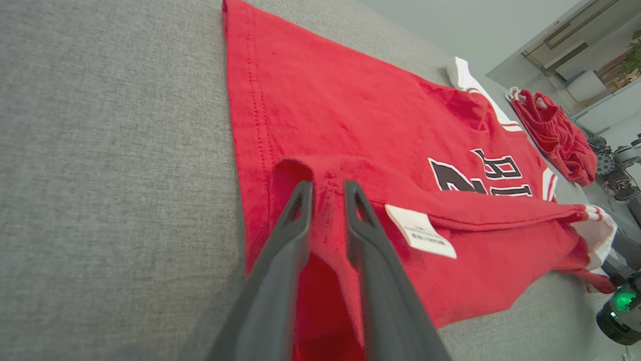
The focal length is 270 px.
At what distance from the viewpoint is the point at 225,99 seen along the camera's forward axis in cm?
13.7

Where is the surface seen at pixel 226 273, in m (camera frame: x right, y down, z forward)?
(-0.038, 0.038, 0.108)

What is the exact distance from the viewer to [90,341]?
81 millimetres

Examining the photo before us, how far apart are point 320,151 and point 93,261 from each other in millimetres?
106

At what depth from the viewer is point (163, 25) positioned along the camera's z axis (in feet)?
0.451

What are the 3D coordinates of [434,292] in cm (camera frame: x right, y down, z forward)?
(6.2, 6.0, 14.4)

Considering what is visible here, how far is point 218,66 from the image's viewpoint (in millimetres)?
143

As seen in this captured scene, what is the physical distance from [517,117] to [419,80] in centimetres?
27.9

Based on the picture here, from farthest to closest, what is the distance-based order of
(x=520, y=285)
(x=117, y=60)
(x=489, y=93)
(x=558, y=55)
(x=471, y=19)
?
(x=558, y=55), (x=471, y=19), (x=489, y=93), (x=520, y=285), (x=117, y=60)

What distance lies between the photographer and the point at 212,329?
10.0 centimetres

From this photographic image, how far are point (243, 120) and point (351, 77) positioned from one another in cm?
9.9

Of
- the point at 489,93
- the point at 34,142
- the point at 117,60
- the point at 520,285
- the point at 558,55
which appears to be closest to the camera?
the point at 34,142

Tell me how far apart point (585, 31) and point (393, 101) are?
166.16 inches

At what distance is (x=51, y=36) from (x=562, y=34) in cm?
421.3

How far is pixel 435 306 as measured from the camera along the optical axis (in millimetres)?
141

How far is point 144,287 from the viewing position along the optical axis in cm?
9.3

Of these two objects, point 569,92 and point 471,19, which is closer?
point 471,19

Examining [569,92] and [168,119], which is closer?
[168,119]

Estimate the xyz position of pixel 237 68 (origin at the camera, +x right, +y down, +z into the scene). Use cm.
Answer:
(-4.6, -6.2, 14.5)

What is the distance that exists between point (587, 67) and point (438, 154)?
4.787 m

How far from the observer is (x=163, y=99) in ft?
0.395

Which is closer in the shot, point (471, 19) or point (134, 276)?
point (134, 276)

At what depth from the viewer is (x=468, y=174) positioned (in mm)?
216
